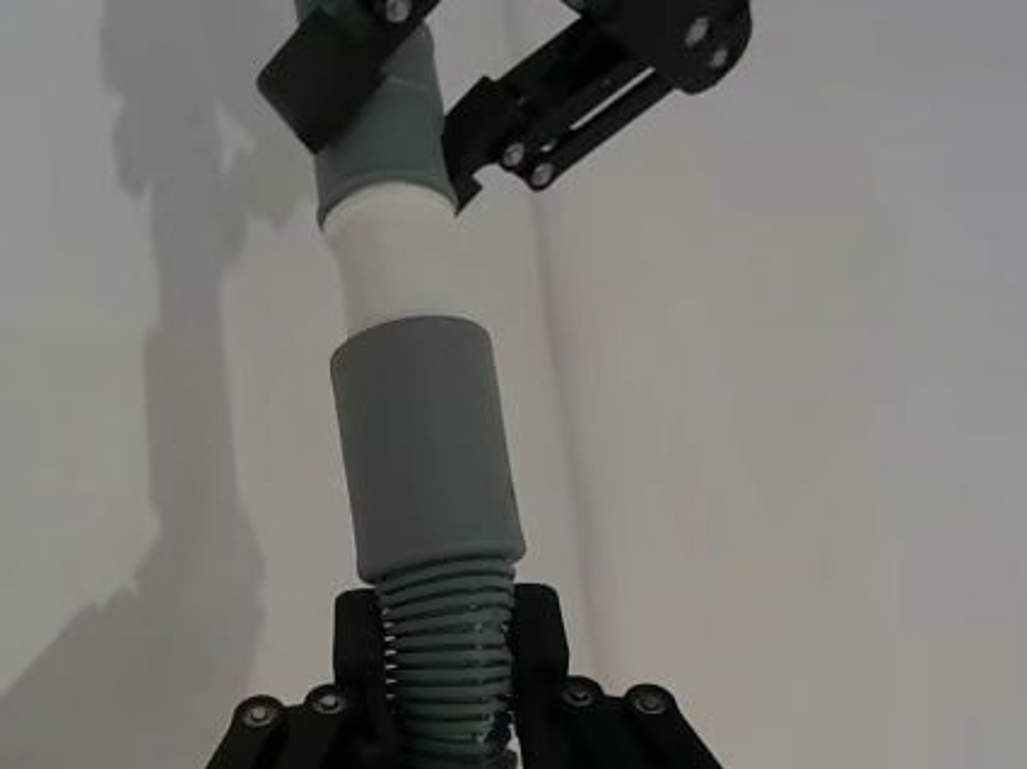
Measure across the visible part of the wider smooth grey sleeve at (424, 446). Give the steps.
Real size ≈ 4.2 cm
Edge pixels: (406, 322), (442, 558)
Size in pixels = sqrt((442 - 406)^2 + (558 - 322)^2) = 239 px
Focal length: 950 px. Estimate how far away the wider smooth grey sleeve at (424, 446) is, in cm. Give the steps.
Depth = focal length * real size / size in pixels = 950 * 4.2 / 239 = 16.7 cm
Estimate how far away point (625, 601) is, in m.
0.406
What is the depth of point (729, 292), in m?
0.433
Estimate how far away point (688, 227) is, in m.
0.433
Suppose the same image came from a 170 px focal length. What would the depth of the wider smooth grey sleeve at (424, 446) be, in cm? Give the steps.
Depth = focal length * real size / size in pixels = 170 * 4.2 / 239 = 3.0 cm
